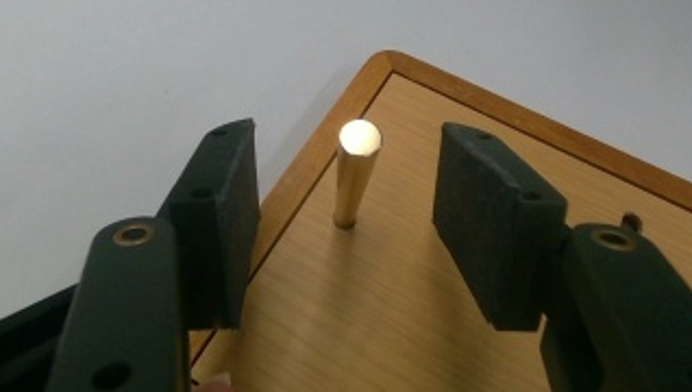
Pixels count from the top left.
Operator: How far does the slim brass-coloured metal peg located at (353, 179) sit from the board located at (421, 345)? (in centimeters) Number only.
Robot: 5.4
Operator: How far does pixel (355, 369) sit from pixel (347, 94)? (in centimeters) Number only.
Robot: 8.7
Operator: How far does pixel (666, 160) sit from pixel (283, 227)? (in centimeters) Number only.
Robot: 13.6
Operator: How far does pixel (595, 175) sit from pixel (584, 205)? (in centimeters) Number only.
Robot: 1.2
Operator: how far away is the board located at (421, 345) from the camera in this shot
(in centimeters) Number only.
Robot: 12.8
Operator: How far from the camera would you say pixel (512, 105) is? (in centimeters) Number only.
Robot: 16.6
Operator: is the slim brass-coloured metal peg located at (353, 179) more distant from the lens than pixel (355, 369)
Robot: nope
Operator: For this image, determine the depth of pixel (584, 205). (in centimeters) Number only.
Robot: 15.2
